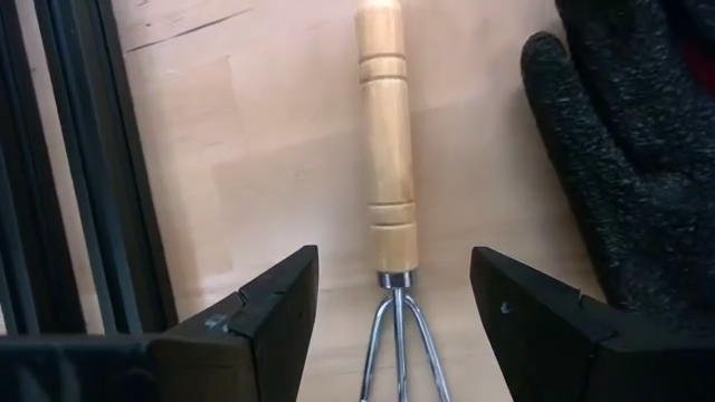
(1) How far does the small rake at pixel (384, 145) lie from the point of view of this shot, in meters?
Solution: Approx. 0.125 m.
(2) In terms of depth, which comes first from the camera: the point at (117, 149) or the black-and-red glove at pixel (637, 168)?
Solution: The black-and-red glove at pixel (637, 168).
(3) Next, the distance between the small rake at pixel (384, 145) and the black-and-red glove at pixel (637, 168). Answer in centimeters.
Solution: Approx. 8.0 cm.
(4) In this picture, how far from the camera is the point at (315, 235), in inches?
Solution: Approx. 5.8 in.
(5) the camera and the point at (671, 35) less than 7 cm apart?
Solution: No.
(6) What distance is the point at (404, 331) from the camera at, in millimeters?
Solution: Approx. 141 mm.
